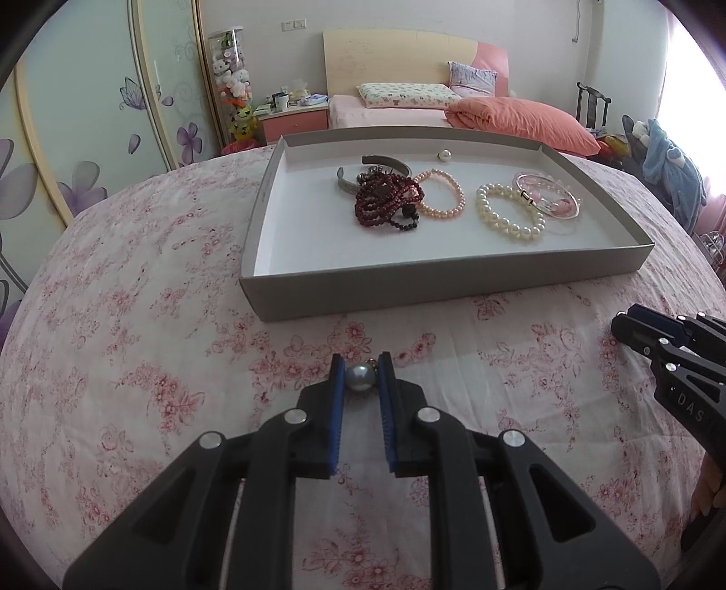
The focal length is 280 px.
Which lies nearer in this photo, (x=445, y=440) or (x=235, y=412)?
(x=445, y=440)

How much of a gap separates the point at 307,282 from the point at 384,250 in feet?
0.23

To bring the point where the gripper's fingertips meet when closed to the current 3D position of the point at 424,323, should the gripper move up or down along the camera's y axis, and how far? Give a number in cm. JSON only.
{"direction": "up", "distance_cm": 2.0}

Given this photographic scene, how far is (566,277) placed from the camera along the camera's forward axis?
14.9cm

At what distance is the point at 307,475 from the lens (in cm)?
6.2

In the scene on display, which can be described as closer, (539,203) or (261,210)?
(261,210)

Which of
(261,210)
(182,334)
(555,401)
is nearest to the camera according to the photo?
(555,401)

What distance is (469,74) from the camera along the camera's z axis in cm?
145.6

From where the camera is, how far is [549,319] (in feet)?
0.46

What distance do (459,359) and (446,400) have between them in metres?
0.02

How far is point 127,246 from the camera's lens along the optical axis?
201 millimetres

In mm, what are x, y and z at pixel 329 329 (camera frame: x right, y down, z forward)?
(-17, 17, 142)

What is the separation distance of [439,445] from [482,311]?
10.0cm

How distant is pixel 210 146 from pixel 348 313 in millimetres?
2091

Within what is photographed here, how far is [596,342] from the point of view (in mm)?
127

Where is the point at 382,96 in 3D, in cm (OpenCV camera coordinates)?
(12.4, -120.3, 136.4)

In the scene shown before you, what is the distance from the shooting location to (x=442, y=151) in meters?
0.27

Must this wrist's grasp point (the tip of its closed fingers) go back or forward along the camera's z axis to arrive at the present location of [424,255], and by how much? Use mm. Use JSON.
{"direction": "forward", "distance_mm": 42}

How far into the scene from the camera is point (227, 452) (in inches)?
2.37

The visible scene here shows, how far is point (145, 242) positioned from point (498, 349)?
0.964ft

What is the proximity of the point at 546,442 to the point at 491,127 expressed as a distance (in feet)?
3.87

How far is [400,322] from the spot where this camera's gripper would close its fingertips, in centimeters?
3.2

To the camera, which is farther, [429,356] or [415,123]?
[415,123]

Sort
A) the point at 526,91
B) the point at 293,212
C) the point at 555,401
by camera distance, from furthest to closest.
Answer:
1. the point at 526,91
2. the point at 293,212
3. the point at 555,401

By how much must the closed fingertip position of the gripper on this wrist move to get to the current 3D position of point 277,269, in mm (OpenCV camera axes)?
(-52, -51, 36)

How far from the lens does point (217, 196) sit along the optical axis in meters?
0.24

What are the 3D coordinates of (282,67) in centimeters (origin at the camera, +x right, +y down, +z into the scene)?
(-57.5, -164.8, 144.7)
